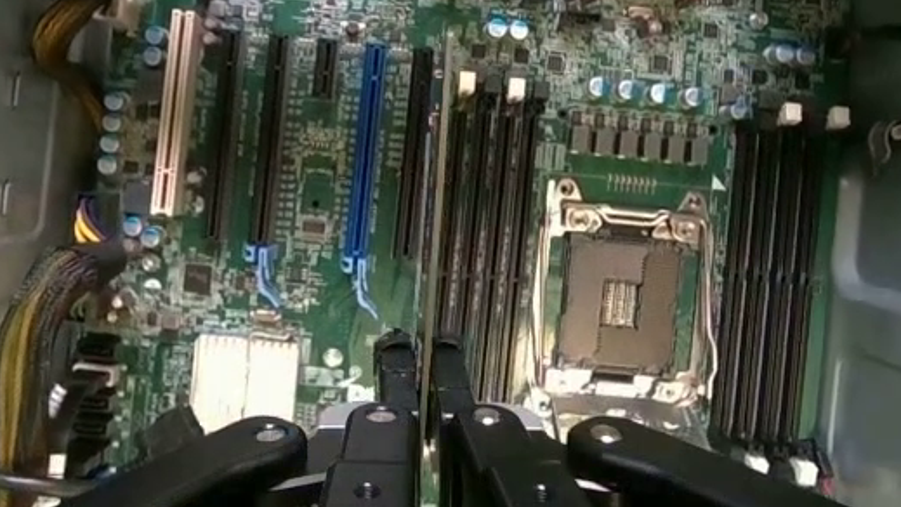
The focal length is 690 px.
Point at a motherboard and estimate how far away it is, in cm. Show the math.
Location: (502, 148)
Edge pixels: (93, 200), (834, 191)
Span in pixels = sqrt((834 - 93)^2 + (200 - 191)^2) = 741 px
Real span ≈ 31.7 cm
Depth = focal length * real span / span in pixels = 690 * 31.7 / 741 = 29.5 cm
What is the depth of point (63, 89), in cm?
27.5
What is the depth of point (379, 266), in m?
0.29
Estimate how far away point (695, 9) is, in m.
0.30
